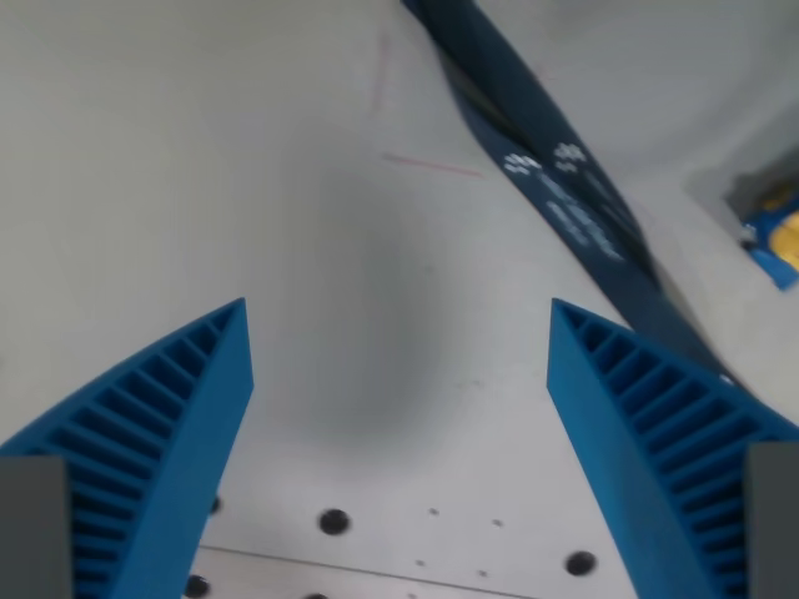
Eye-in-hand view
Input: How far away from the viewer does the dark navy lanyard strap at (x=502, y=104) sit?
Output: The dark navy lanyard strap at (x=502, y=104) appears at a camera distance of 0.321 metres.
